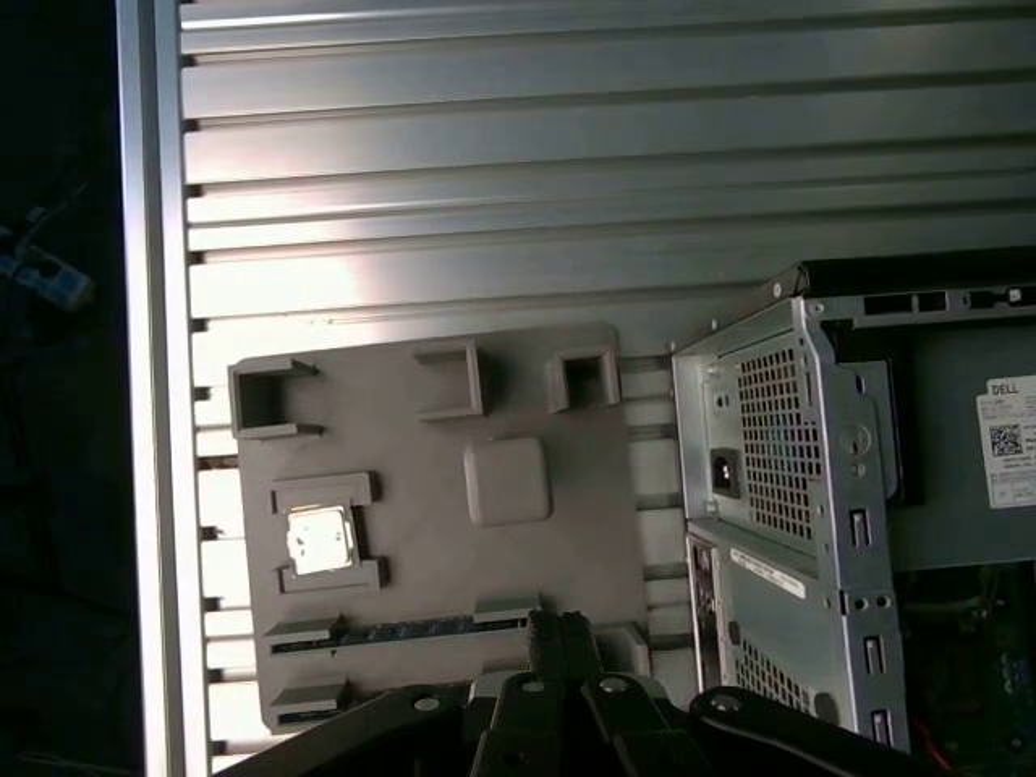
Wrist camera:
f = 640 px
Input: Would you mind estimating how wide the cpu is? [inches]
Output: 1.4 inches
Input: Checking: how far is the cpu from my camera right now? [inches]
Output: 13.5 inches
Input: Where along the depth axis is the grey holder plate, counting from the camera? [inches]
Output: 14.0 inches
